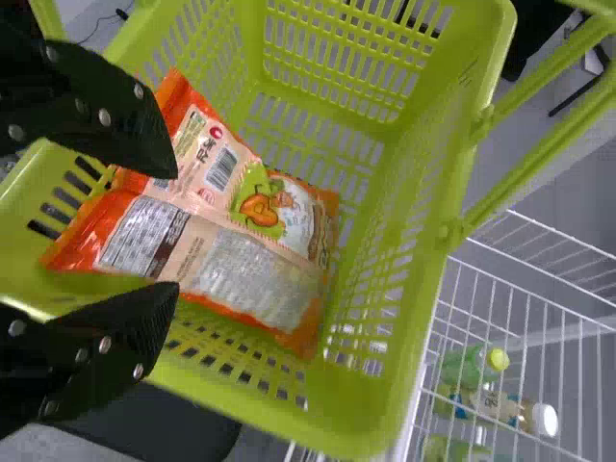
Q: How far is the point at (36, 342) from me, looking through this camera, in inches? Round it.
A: 4
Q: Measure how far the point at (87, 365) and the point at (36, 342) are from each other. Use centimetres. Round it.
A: 2
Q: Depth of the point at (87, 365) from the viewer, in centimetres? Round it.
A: 11
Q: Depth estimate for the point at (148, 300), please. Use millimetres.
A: 146
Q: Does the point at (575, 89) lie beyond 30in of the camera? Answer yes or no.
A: Yes.
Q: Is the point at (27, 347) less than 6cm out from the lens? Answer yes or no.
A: No.
